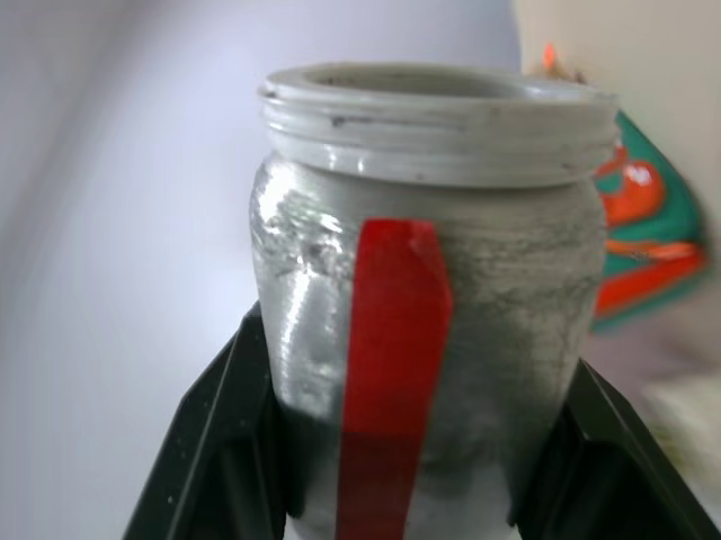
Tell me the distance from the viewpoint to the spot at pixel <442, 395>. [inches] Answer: 2.2 inches
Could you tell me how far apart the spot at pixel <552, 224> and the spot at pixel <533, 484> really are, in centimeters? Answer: 4.0 centimeters
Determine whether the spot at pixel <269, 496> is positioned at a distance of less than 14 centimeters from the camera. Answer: yes
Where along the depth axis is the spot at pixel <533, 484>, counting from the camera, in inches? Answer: 2.6 inches
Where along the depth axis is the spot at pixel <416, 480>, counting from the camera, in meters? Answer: 0.059 meters
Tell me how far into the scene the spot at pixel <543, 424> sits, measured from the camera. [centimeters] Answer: 6.1 centimeters
